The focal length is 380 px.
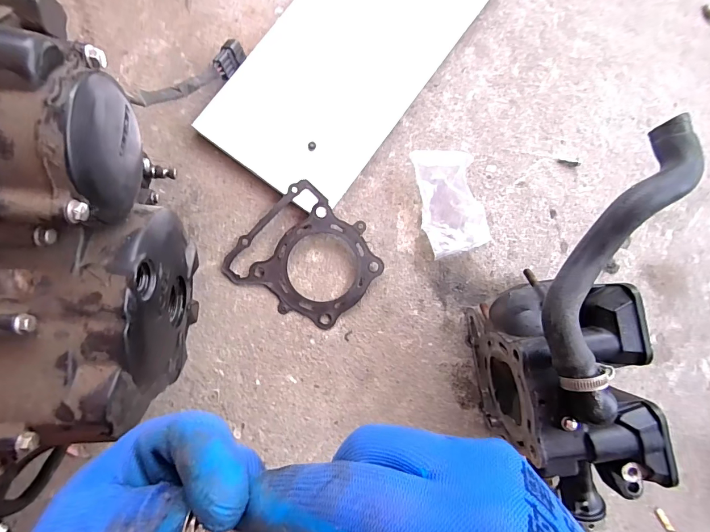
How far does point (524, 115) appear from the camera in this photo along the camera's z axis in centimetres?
46.5

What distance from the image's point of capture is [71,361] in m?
0.20

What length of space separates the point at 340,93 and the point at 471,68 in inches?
6.52

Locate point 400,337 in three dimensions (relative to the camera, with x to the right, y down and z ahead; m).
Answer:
(0.053, 0.083, 0.438)

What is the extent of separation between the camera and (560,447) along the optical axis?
0.30m

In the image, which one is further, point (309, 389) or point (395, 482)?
point (309, 389)

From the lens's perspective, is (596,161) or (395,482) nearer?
(395,482)

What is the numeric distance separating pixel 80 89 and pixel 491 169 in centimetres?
41.2

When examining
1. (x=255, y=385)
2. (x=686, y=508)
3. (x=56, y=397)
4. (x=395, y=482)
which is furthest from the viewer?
(x=686, y=508)

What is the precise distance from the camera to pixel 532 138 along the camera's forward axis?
18.34 inches

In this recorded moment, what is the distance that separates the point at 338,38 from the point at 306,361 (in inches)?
14.47

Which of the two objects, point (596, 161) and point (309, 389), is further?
point (596, 161)

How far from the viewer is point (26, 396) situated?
0.19 meters

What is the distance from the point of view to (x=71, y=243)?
0.20 meters

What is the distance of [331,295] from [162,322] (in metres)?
0.21

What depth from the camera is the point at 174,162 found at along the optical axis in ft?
1.33

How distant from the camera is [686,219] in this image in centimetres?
47.6

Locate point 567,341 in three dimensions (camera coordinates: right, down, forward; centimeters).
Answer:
(15.5, 5.5, 27.6)

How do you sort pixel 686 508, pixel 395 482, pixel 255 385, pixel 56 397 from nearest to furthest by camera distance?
pixel 395 482, pixel 56 397, pixel 255 385, pixel 686 508

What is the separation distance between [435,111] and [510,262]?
0.20m

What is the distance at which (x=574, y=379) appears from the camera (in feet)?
0.90

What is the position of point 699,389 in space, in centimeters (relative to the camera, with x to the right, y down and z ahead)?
(42.7, 15.4, 46.8)

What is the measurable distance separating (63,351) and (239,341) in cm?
21.8
